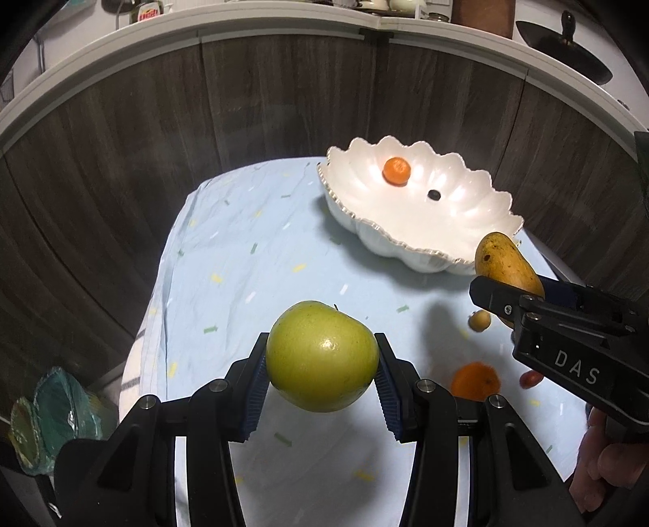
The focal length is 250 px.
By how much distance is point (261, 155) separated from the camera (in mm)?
493

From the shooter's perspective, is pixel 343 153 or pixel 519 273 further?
pixel 343 153

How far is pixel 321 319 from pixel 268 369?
0.096 feet

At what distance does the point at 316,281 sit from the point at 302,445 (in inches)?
6.46

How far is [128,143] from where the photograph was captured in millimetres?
283

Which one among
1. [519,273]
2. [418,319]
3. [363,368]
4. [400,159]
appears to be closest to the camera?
[363,368]

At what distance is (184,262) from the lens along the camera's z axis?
0.268m

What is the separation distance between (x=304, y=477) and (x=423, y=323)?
0.596ft

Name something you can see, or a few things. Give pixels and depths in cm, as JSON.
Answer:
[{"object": "green apple", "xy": [323, 357], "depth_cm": 8.1}, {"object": "light blue cloth", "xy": [252, 260], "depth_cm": 27.9}, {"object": "small yellowish fruit", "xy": [480, 320], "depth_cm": 21.9}]

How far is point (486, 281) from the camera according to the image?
125 millimetres

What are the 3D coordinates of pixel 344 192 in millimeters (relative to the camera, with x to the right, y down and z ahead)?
(33, -117, 339)

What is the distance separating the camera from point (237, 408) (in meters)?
0.065

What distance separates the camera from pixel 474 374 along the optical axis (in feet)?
0.543

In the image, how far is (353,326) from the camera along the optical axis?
90 millimetres

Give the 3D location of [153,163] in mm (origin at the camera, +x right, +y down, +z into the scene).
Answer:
(-304, -202, 345)

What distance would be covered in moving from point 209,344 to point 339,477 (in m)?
0.164

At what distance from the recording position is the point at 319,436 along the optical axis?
16.7cm
